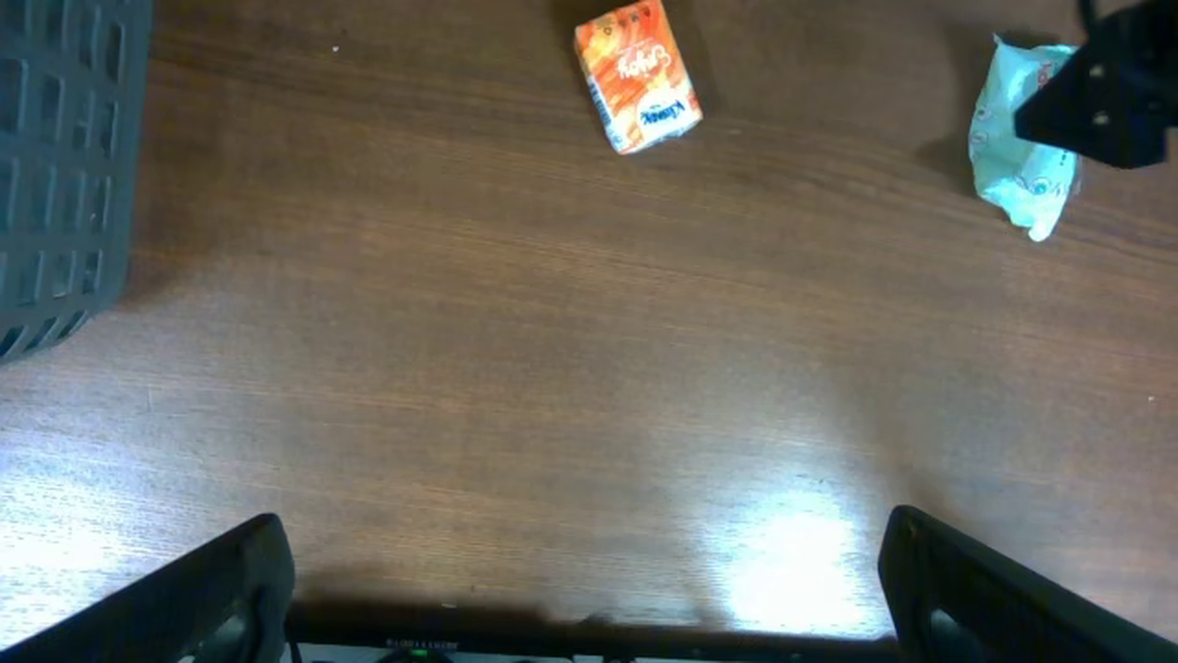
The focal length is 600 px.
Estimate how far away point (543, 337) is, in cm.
38.2
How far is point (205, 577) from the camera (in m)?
0.07
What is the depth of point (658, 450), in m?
0.40
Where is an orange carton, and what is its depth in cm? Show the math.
Pixel: (628, 52)
Endpoints: (591, 93), (681, 60)
Size in the image = √((681 - 591)² + (93 - 60)²) = 96 px
Real size ≈ 5.5 cm
Distance = focal length × real size / size in the image = 600 × 5.5 / 96 = 34.4 cm
